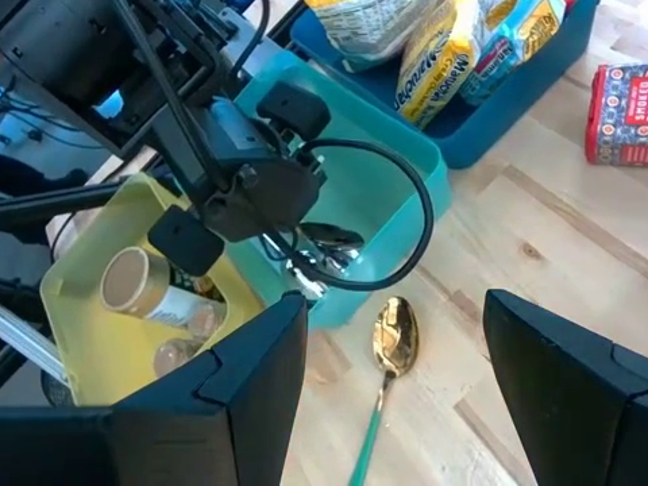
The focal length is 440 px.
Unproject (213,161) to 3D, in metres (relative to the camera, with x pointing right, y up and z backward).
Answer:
(-0.057, 0.043, -0.237)

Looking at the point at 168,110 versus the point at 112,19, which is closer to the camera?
the point at 112,19

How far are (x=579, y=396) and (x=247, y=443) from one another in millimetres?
52

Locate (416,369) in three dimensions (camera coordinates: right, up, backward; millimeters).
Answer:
(75, -101, -349)

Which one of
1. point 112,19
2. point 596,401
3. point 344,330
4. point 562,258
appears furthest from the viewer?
point 344,330

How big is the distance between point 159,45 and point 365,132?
0.245 metres

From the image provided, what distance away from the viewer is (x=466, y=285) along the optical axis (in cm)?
35.1

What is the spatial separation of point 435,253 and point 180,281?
231 millimetres

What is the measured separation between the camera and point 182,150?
243 mm

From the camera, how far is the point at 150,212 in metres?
0.561

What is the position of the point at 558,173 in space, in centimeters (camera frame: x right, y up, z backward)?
(19.1, 5.7, -34.3)

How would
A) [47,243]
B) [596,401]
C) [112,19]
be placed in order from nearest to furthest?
[596,401], [112,19], [47,243]

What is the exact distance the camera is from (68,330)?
20.49 inches

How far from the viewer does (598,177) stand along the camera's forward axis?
1.069 ft

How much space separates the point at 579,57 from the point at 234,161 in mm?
322

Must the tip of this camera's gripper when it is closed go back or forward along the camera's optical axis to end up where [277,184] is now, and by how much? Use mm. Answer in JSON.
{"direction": "forward", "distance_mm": 162}

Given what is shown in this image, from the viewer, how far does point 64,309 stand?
543 mm

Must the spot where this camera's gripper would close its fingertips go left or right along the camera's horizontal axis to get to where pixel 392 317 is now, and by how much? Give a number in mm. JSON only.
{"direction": "right", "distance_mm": 33}

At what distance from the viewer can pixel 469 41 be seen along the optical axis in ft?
1.032

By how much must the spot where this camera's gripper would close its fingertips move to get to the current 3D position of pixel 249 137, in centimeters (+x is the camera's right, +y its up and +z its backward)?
(-6.2, 7.9, -14.9)

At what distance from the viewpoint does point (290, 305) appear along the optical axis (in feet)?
0.319

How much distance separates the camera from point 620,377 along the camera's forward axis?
0.061 meters

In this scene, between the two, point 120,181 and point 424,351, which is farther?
point 120,181

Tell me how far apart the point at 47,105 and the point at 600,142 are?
0.345 meters

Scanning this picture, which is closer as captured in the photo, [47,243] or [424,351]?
[424,351]

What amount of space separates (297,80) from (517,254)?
306 mm

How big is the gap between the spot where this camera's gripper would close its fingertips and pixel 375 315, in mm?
280
